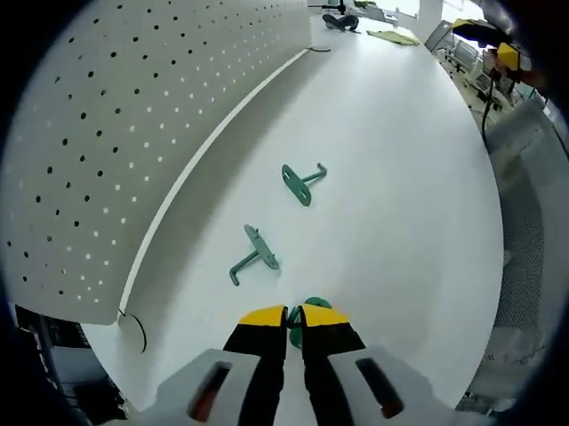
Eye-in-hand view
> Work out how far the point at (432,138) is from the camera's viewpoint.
190 mm
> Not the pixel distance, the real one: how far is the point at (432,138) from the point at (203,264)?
327 mm
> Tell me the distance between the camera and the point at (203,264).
163 mm
